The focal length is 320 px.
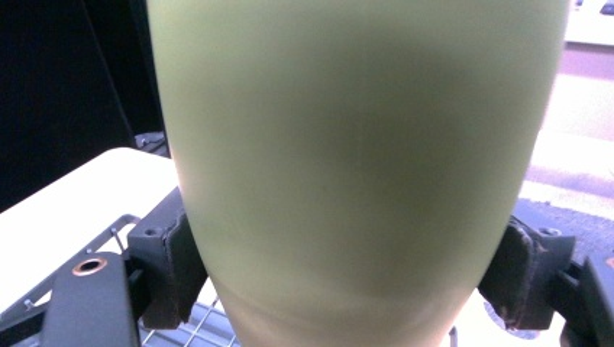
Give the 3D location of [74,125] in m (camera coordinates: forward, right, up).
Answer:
(0.937, -0.696, 0.145)

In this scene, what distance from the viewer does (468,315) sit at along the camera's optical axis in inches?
11.15

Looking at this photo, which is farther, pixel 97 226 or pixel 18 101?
pixel 18 101

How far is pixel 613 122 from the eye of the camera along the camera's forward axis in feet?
5.243

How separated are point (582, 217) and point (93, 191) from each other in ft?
5.943

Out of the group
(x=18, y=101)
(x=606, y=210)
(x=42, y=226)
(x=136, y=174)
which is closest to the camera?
(x=42, y=226)

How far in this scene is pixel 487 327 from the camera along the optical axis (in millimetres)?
274

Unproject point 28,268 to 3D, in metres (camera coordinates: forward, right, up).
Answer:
(0.318, -0.283, -0.097)

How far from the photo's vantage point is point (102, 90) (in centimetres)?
97.4

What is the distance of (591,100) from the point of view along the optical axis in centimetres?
159.5

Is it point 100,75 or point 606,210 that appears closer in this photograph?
point 100,75

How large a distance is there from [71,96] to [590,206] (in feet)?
6.846

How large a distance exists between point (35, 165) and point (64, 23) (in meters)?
0.402

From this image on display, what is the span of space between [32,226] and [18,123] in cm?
66.4

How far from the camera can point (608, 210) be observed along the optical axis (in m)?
1.422

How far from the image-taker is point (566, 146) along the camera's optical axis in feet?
5.808

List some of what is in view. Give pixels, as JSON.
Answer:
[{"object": "green bottle", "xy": [355, 166]}]

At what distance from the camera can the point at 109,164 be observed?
0.472 m
